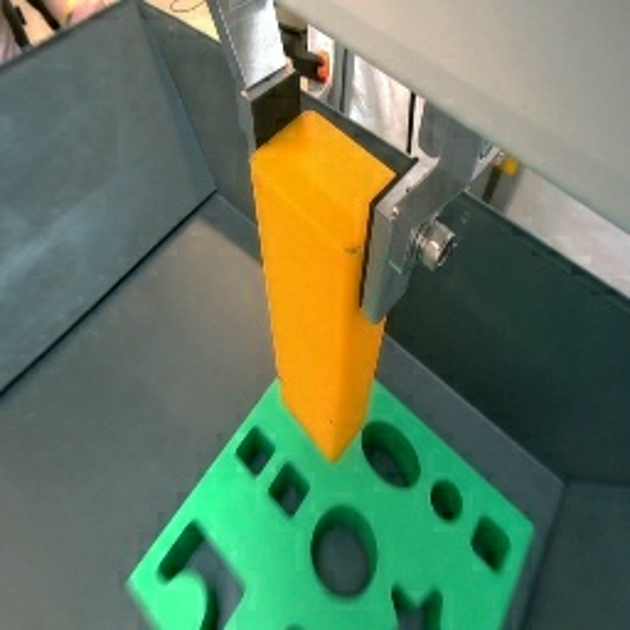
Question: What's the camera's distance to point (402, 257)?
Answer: approx. 0.116 metres

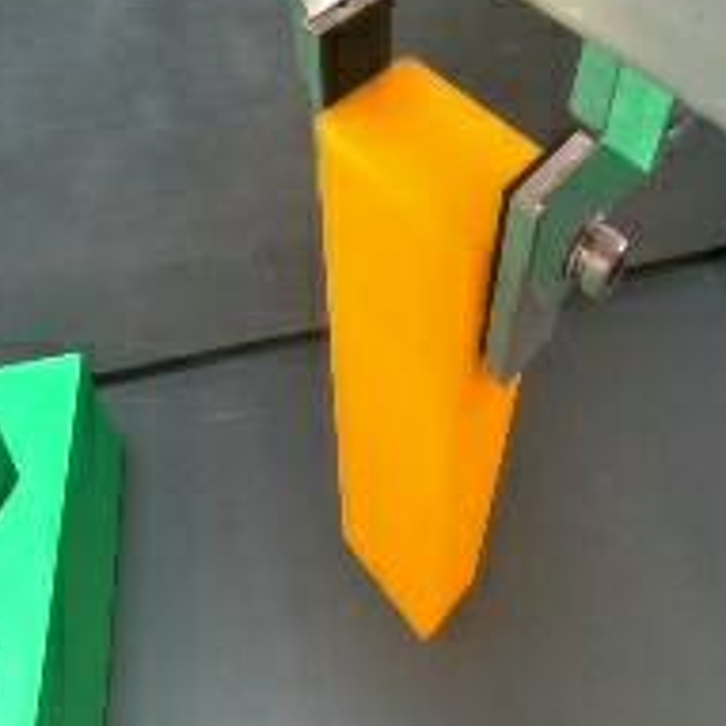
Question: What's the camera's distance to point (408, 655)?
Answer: approx. 0.226 metres

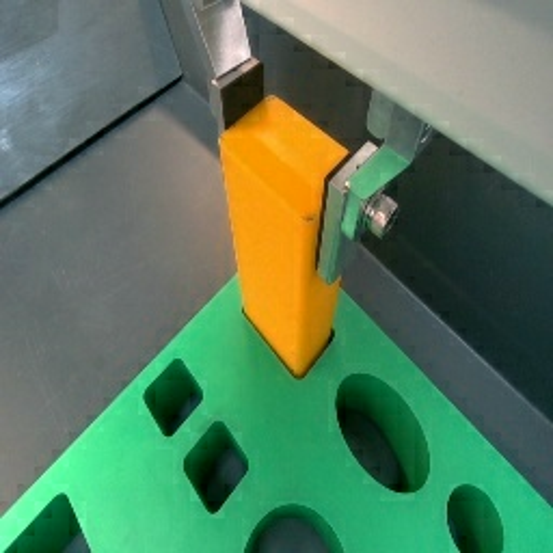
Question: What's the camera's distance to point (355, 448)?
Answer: approx. 0.225 metres

